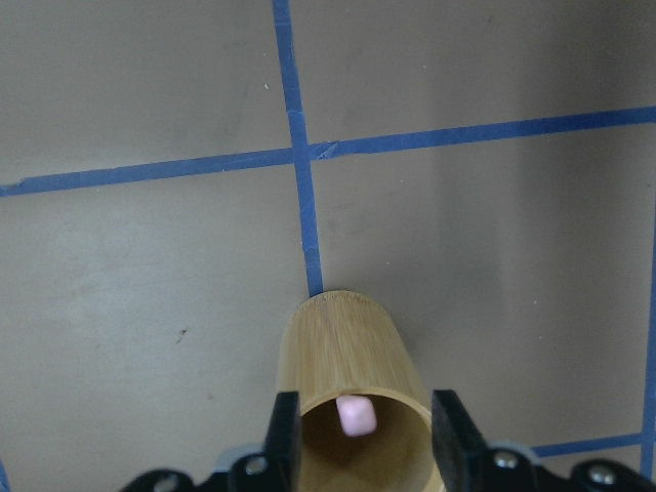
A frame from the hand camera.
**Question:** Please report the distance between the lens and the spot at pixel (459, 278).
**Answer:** 0.324 m

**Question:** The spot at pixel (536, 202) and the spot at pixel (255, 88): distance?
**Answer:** 0.194 m

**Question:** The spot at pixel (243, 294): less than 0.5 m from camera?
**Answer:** Yep

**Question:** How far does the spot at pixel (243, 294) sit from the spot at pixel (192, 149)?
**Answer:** 0.100 m

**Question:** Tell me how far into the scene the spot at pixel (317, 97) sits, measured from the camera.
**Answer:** 0.293 m

